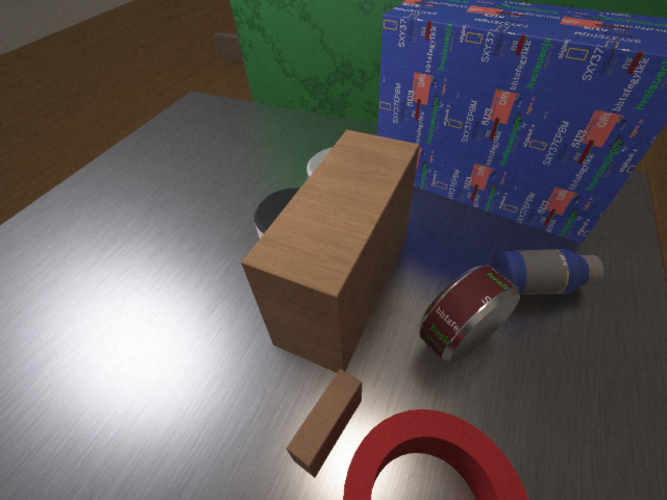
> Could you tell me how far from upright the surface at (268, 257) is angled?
90 deg
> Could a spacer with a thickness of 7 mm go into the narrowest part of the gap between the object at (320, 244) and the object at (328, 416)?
Yep
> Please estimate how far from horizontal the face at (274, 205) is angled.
0 deg
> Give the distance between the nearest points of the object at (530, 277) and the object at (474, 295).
21 mm
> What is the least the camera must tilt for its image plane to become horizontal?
41 deg
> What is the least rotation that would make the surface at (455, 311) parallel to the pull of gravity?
51 deg
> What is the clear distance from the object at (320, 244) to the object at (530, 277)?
94 mm
